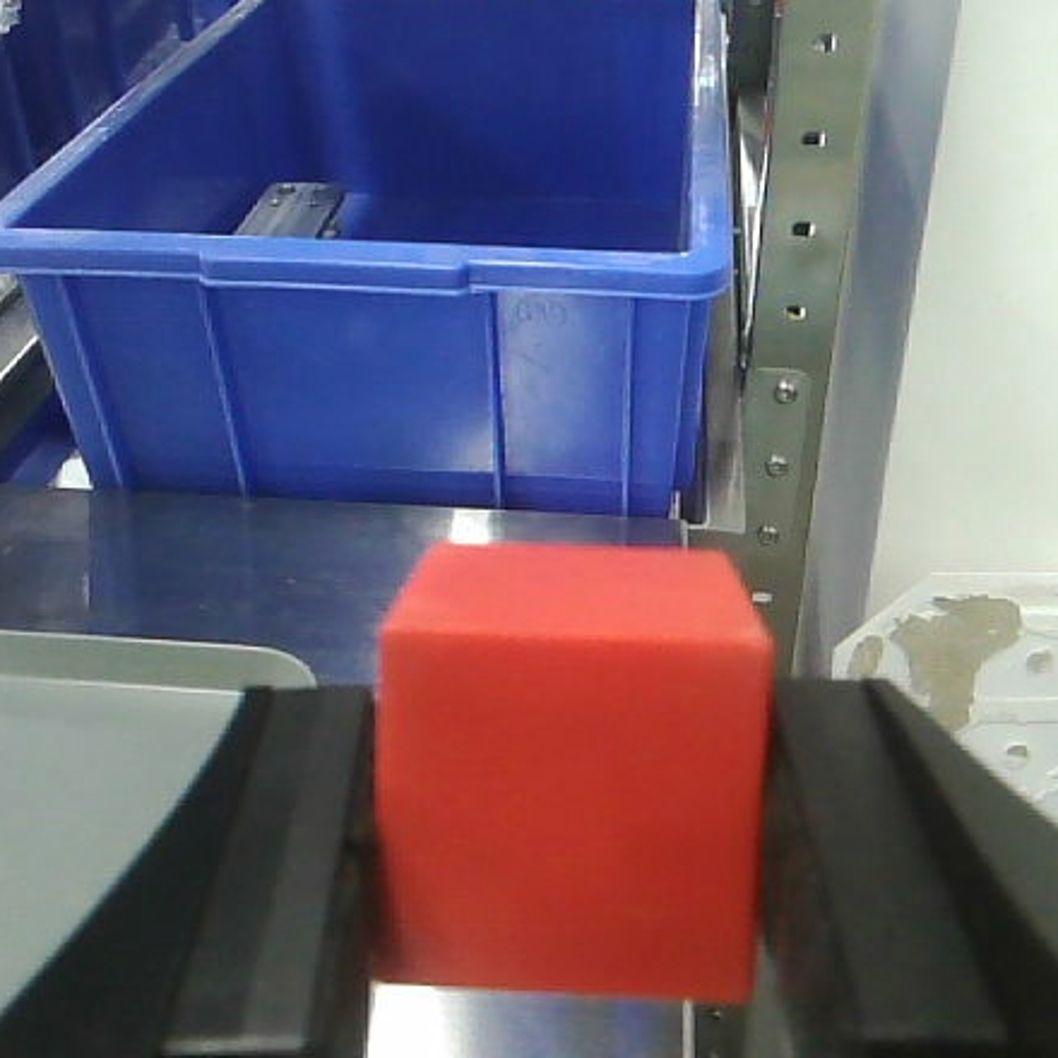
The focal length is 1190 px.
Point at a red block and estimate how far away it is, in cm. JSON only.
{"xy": [573, 691], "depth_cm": 10.2}
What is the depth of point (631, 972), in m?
0.107
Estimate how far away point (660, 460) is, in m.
0.575
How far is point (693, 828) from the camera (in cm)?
10.5
